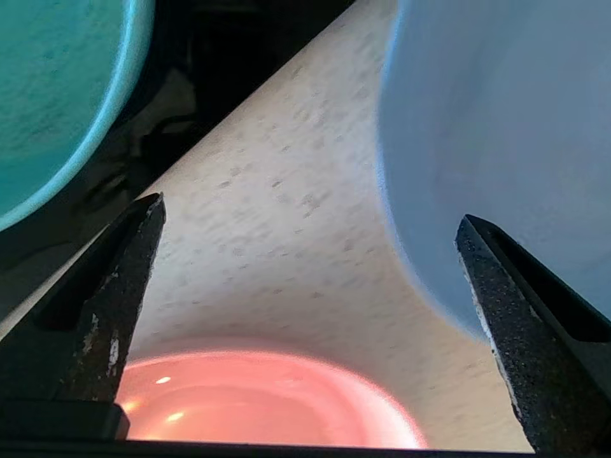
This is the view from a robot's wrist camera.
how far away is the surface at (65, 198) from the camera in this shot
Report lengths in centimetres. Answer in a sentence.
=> The z-distance from the camera to the surface at (65, 198) is 13.6 centimetres.
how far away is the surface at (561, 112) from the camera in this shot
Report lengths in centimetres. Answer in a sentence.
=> The z-distance from the camera to the surface at (561, 112) is 17.6 centimetres.
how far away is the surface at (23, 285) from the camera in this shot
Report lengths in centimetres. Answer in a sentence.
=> The z-distance from the camera to the surface at (23, 285) is 14.1 centimetres.
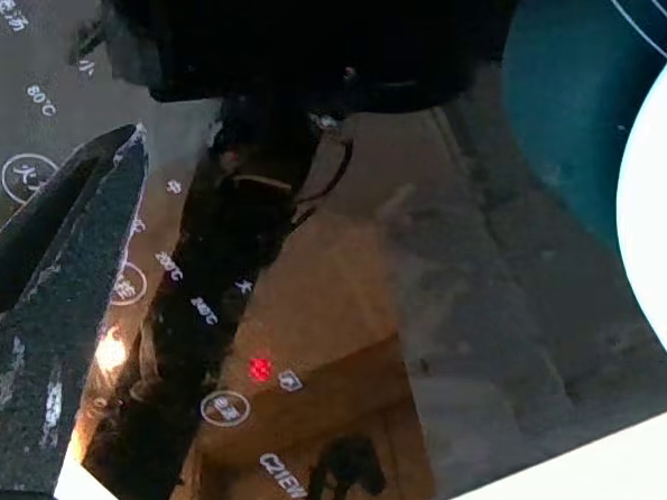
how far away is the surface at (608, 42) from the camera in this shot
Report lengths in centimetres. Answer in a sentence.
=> The z-distance from the camera to the surface at (608, 42) is 14.8 centimetres.
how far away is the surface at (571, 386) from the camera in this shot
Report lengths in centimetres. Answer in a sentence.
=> The z-distance from the camera to the surface at (571, 386) is 20.8 centimetres.
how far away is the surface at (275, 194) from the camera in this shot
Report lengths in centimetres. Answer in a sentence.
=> The z-distance from the camera to the surface at (275, 194) is 15.9 centimetres.
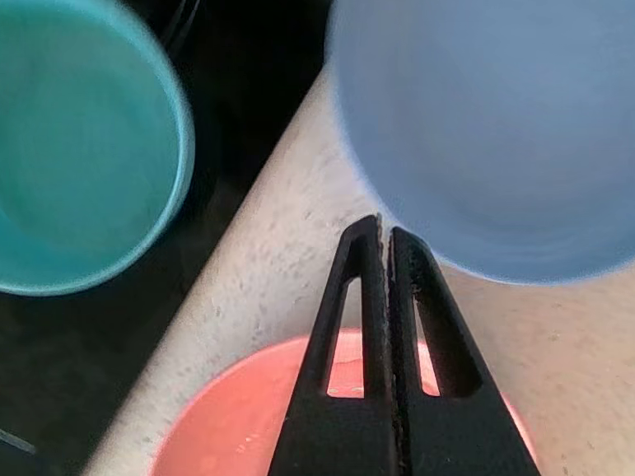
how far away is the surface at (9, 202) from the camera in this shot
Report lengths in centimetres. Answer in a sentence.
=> The z-distance from the camera to the surface at (9, 202) is 24.4 centimetres.
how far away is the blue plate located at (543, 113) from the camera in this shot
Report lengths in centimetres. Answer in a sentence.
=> The z-distance from the camera to the blue plate located at (543, 113) is 27.9 centimetres.
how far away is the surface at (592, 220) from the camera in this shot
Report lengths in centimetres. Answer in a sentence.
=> The z-distance from the camera to the surface at (592, 220) is 27.4 centimetres.
